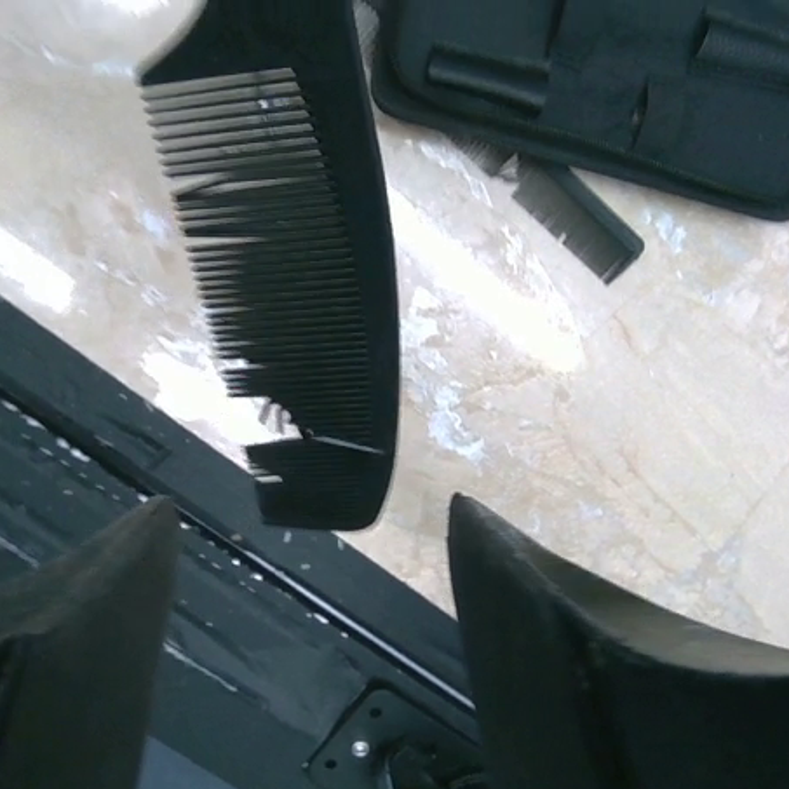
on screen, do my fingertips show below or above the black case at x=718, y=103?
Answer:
Below.
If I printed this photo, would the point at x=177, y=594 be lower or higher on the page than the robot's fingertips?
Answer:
Lower.
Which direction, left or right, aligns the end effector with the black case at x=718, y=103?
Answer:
Right.
